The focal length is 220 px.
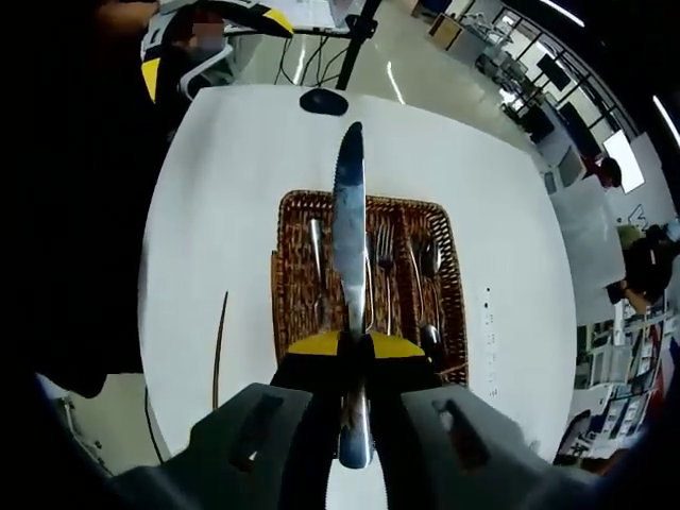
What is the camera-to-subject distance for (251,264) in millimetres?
278

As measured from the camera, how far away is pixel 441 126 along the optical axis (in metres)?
0.52

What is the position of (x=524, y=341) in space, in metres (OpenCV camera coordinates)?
(0.400, 0.245, 0.363)

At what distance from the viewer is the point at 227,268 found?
0.875ft

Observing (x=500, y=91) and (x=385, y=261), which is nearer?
(x=385, y=261)

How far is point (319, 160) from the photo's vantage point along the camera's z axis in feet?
1.20

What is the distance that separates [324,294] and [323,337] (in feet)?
0.62

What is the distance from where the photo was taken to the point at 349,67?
0.55m

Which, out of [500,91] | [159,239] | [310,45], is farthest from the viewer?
[500,91]

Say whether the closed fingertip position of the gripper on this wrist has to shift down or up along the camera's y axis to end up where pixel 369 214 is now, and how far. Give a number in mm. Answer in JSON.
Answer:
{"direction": "up", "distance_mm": 90}

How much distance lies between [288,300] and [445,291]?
23.6cm

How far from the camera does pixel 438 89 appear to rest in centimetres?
226.0

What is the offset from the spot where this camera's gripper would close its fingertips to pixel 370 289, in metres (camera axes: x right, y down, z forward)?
(0.014, 0.018, 0.174)

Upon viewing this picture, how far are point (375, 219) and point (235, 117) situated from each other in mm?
335

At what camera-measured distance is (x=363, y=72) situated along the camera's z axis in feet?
6.34

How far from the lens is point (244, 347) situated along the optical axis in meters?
0.24

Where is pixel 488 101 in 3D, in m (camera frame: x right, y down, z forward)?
(2.307, -2.287, 2.774)

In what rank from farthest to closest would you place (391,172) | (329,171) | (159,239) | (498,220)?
(498,220) > (391,172) > (329,171) > (159,239)

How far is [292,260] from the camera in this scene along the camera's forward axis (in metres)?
0.29

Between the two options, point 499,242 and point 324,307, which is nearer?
point 324,307

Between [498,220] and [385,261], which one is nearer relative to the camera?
[385,261]

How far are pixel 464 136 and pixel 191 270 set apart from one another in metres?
0.70

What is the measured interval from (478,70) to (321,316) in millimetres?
5900

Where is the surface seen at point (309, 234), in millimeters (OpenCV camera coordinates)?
(-59, -3, 312)

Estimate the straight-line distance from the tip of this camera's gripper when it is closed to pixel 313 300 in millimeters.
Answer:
168

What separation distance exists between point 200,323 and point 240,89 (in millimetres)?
471

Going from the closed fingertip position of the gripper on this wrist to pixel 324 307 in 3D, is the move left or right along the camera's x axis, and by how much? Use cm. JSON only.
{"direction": "left", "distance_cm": 4.7}
